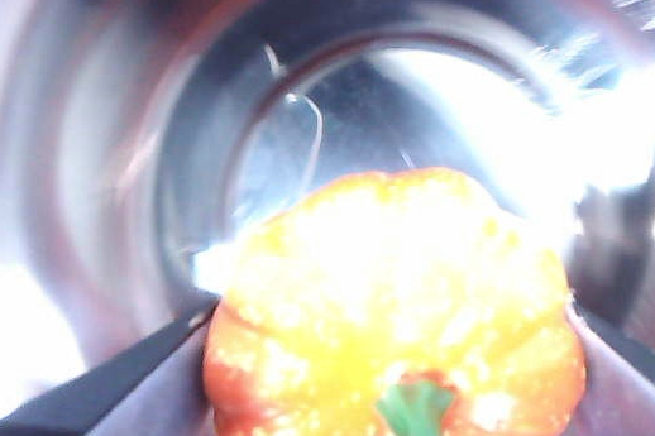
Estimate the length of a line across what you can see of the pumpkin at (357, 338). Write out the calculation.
Physical span ≈ 7.0 cm
Endpoints: (208, 338), (575, 338)
Span in pixels = 575 − 208 = 367 px
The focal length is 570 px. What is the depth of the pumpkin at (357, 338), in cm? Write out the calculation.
Depth = focal length × physical span / span in pixels = 570 × 7.0 / 367 = 10.9 cm
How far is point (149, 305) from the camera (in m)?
0.173
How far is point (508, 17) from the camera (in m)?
0.197
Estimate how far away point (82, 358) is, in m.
0.151
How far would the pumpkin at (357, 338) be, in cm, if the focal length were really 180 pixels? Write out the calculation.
Depth = focal length × physical span / span in pixels = 180 × 7.0 / 367 = 3.4 cm
